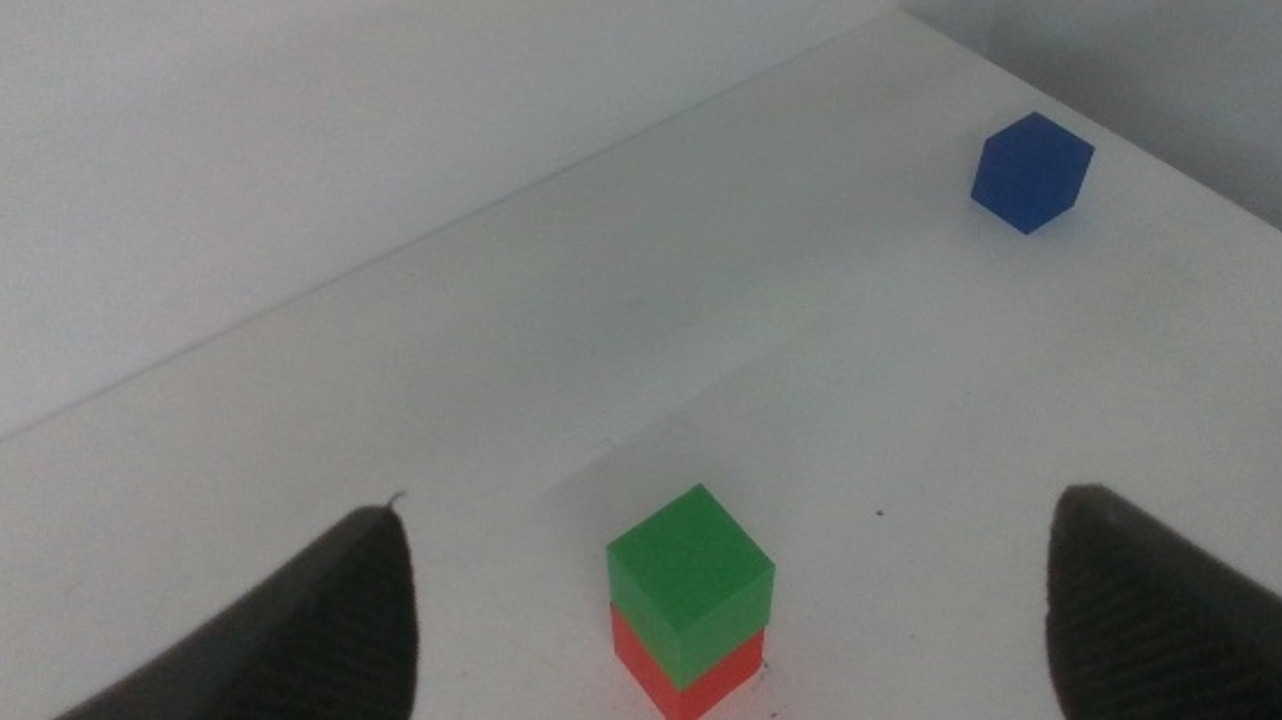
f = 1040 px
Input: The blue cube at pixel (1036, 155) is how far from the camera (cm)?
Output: 66.7 cm
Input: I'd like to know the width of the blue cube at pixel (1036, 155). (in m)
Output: 0.070 m
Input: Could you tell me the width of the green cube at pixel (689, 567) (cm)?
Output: 6.6 cm
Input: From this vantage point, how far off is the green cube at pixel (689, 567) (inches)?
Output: 16.9 in
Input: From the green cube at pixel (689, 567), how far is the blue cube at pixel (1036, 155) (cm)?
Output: 38.2 cm
